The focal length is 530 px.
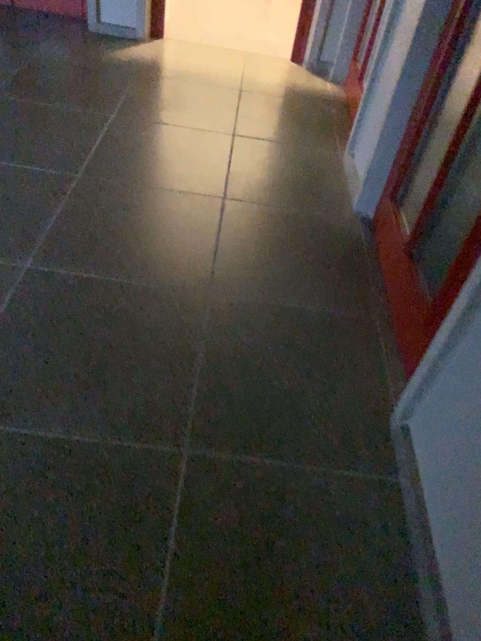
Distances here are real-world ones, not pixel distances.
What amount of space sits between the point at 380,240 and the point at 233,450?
1159 millimetres

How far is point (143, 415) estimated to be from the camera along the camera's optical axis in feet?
5.11

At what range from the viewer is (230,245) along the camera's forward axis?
7.38 ft

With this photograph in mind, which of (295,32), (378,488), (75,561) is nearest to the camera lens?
(75,561)

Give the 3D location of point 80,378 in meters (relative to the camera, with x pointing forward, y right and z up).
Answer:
(1.62, -0.49, -0.20)

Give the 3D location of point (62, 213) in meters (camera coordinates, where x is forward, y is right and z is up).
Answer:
(2.26, -0.75, 0.43)

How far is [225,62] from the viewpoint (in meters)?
4.00

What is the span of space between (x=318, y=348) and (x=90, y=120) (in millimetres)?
1944

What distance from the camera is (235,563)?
4.21ft

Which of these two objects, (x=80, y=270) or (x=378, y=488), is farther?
(x=80, y=270)

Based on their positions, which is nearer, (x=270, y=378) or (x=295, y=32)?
(x=270, y=378)

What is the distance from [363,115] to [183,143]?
0.96 meters

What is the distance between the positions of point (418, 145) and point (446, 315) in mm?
954

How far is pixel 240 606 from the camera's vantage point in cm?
122

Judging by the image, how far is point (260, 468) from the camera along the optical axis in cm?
148

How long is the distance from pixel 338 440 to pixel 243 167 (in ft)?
5.48

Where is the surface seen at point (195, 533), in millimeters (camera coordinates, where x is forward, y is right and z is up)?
(1324, -110, -548)

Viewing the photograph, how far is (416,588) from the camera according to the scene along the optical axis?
4.23ft

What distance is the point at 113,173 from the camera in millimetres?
2557

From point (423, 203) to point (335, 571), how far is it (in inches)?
50.1

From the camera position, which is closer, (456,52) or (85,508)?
(85,508)

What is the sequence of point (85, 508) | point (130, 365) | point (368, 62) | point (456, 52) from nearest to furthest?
point (85, 508) → point (130, 365) → point (456, 52) → point (368, 62)

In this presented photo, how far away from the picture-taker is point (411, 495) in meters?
1.46
